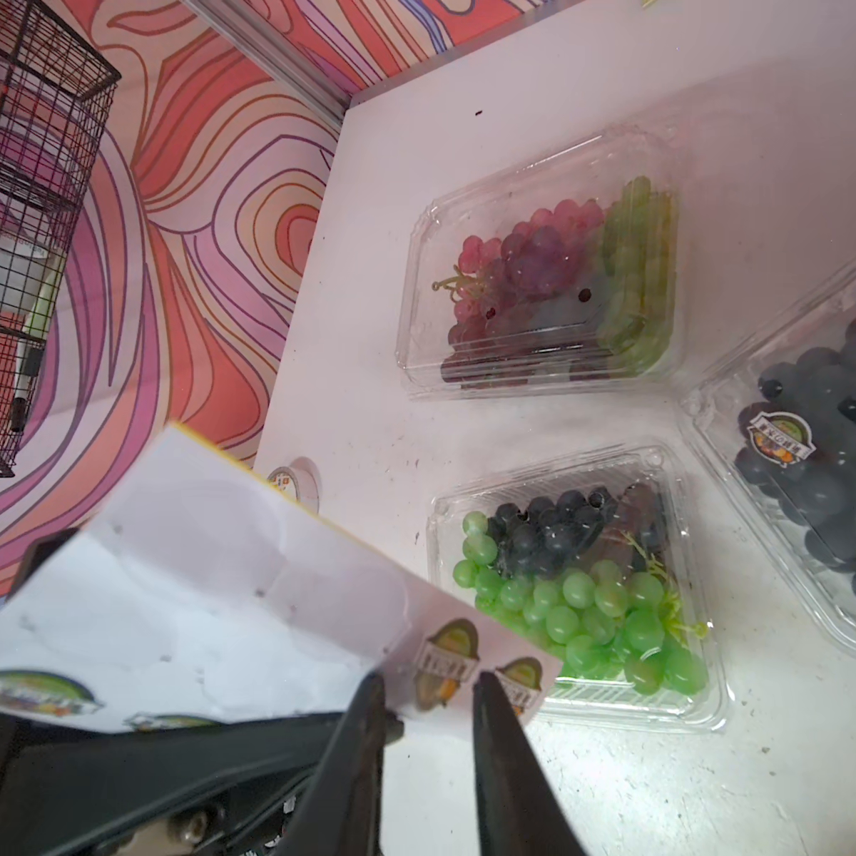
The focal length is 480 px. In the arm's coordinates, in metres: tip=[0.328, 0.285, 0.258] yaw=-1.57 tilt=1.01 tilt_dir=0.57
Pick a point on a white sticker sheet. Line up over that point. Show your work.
White sticker sheet: at (215, 608)
Spot straight below the gripper: (456, 696)
Gap right in the image ≈ -0.013 m
Gap up in the image ≈ 0.016 m
Image right, in the arm's axes = (cos(yaw), sin(yaw)) = (cos(-1.57), sin(-1.57)) = (0.001, -1.000)
Image up, in the arm's axes = (-sin(yaw), cos(yaw)) = (1.000, 0.001)
Move = gap right * image right + gap up * image up = -0.013 * (0.001, -1.000) + 0.016 * (1.000, 0.001) = (0.016, 0.013) m
Target = tip + move = (0.328, 0.285) + (0.016, 0.013) = (0.344, 0.298) m
Distance to move = sqrt(0.016^2 + 0.013^2) = 0.021 m
Lined up before moving (within 0.02 m)? 0.021 >= 0.02, so no
